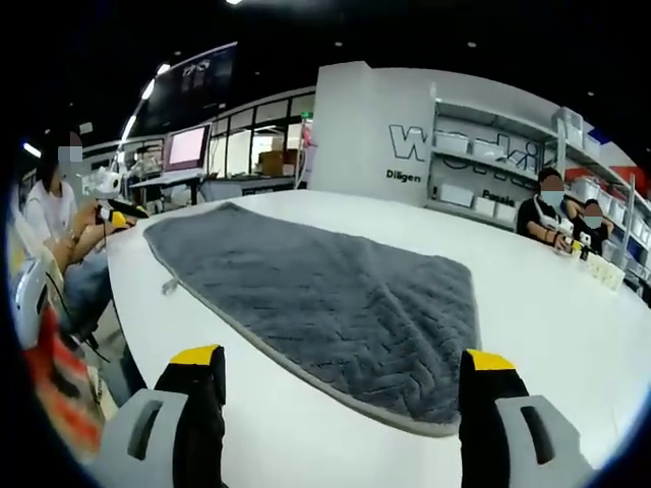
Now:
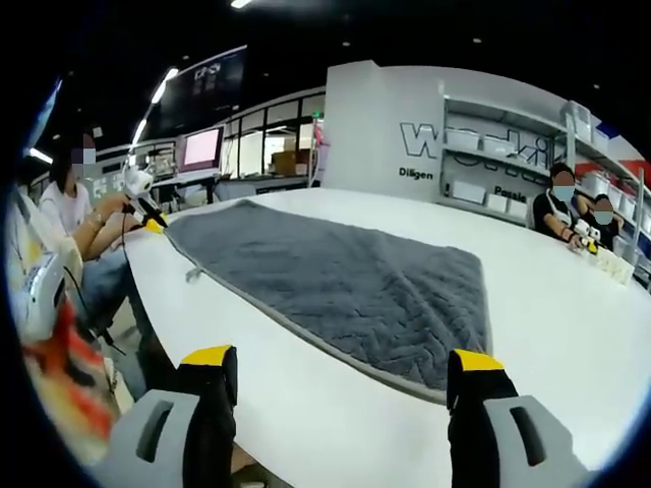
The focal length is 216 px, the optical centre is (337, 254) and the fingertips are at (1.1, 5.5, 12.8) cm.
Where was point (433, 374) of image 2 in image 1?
[420, 406]
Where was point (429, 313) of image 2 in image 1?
[417, 336]
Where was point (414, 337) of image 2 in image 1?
[400, 364]
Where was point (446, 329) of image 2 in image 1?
[434, 354]
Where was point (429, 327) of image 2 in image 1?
[416, 353]
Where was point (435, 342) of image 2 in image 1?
[423, 369]
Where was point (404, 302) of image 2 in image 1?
[389, 323]
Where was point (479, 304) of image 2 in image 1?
[470, 322]
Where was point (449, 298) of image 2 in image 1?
[438, 317]
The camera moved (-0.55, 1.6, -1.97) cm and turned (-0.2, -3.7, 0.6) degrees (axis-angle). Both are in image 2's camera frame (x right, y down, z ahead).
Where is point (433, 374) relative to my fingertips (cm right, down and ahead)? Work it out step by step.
Match in image 1: (420, 406)
Lens distortion: too large to triangulate
Depth ~ 13.6 cm
Right of the camera ~ 7.4 cm
Down from the camera ~ 9.3 cm
Offset = (right, down, depth) - fingertips = (7.4, 9.3, 13.6) - (1.1, 5.5, 12.8) = (6.3, 3.8, 0.8) cm
Would closing now pinch that exact spot? no
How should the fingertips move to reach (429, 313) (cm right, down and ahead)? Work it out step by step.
Match in image 1: (417, 336)
Lens distortion: too large to triangulate
Depth ~ 20.1 cm
Right of the camera ~ 9.4 cm
Down from the camera ~ 6.1 cm
Offset = (right, down, depth) - fingertips = (9.4, 6.1, 20.1) - (1.1, 5.5, 12.8) = (8.3, 0.6, 7.3) cm
Would closing now pinch that exact spot? no
